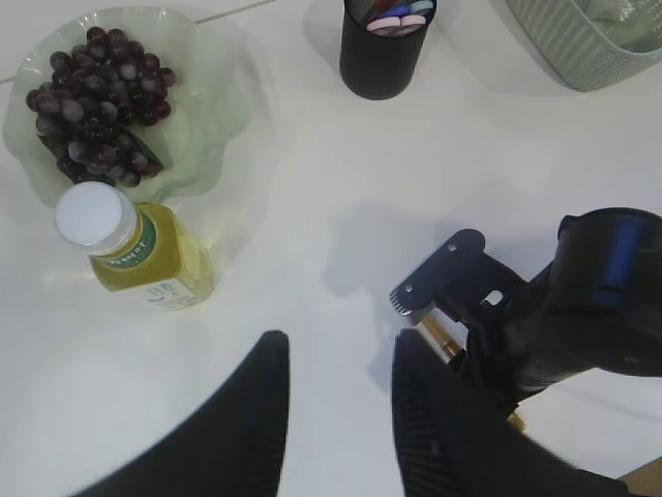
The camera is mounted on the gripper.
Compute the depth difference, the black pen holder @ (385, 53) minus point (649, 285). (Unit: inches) 9.0
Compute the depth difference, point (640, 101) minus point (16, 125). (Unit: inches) 3.5
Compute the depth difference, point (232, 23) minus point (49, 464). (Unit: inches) 4.8
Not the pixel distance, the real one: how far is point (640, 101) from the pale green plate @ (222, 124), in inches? 17.4
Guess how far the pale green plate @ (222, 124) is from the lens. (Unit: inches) 19.7
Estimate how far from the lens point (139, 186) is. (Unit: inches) 19.1
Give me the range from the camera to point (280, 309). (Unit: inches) 18.9
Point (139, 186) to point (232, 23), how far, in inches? 8.4
